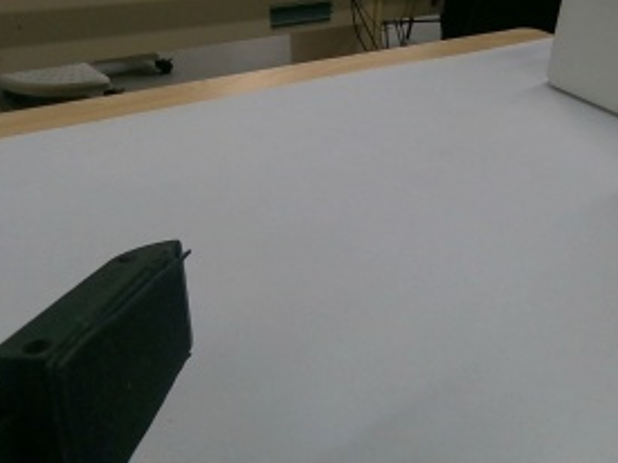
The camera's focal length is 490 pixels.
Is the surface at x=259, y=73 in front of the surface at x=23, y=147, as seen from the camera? No.
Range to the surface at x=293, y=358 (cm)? 20.1cm.
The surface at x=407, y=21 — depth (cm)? 168.7cm.
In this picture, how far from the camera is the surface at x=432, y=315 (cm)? 21.8cm.
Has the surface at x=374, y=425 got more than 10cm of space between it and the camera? Yes.
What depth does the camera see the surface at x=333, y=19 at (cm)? 157.3cm.
